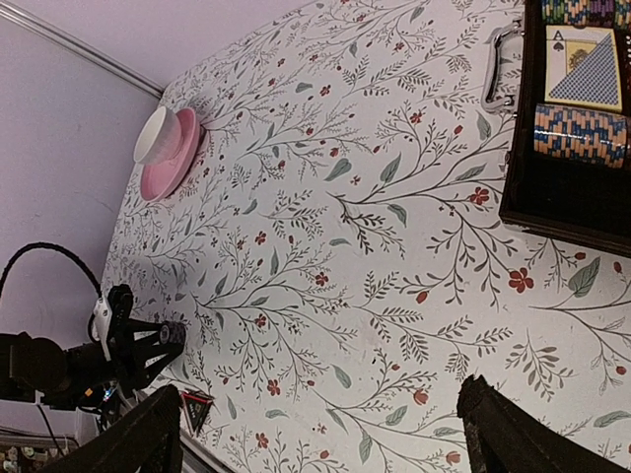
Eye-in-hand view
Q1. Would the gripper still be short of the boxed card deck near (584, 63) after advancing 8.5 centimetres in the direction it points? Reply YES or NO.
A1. YES.

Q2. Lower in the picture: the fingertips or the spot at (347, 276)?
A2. The fingertips.

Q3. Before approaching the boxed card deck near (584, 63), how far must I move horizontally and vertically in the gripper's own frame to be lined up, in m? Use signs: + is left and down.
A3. [-0.212, -0.132]

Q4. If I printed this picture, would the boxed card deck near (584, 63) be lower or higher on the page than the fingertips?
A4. Higher.

